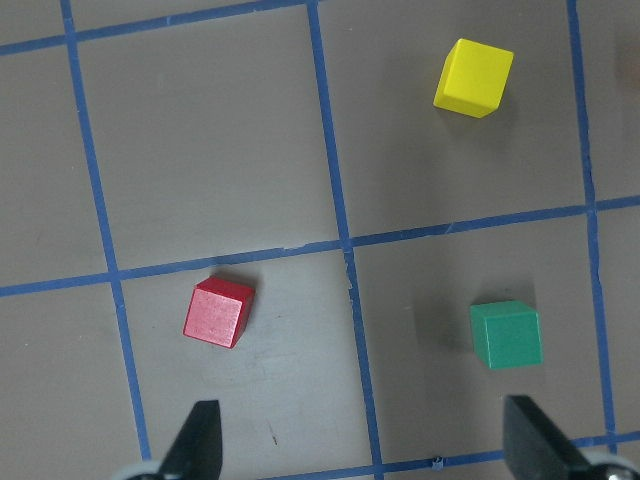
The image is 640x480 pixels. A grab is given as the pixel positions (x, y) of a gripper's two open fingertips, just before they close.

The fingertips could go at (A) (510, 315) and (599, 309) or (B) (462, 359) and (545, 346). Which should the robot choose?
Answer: B

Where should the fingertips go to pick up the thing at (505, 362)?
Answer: [[483, 290], [506, 373]]

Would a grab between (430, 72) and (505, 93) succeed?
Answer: Yes

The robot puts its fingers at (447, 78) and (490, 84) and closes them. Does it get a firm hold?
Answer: No

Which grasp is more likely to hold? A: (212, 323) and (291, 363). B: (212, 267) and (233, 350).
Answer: B

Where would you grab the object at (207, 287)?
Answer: [[186, 298], [257, 319]]

